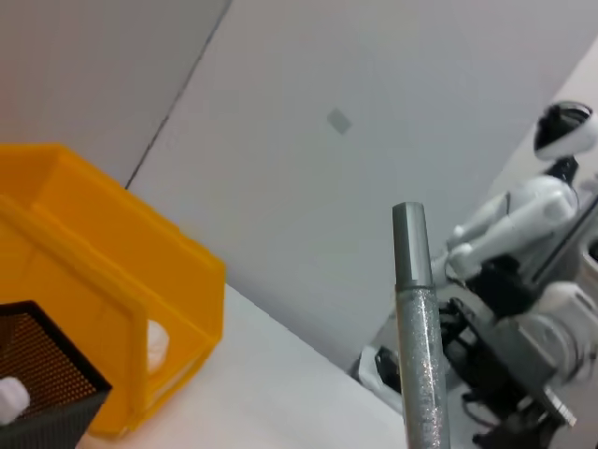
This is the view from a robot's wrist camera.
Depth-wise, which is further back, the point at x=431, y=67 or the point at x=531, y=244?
The point at x=531, y=244
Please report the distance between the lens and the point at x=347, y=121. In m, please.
Around 0.743 m
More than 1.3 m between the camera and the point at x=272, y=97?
Nope
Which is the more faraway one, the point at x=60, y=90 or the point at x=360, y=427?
The point at x=360, y=427
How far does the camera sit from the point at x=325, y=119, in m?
Around 0.748 m
